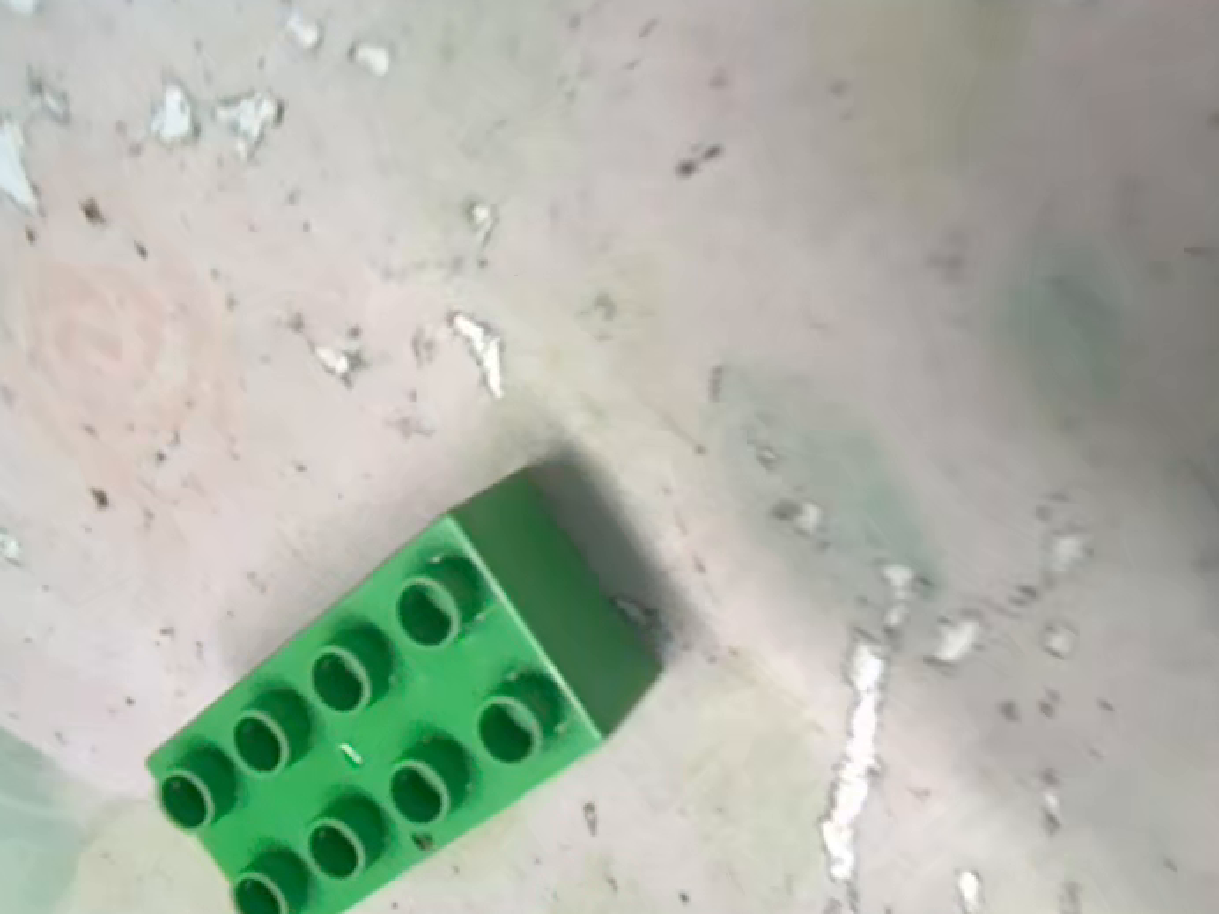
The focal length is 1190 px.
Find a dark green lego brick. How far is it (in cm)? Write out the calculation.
Position in the image: (469, 671)
Opposite edges: (326, 613), (473, 826)
Size in the image = sqrt((473 - 326)^2 + (826 - 613)^2) = 259 px
True size: about 3.1 cm
Depth = focal length * true size / size in the image = 1190 * 3.1 / 259 = 14.2 cm
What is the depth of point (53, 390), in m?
0.177
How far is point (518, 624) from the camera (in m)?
0.141
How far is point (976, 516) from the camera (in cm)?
14.0
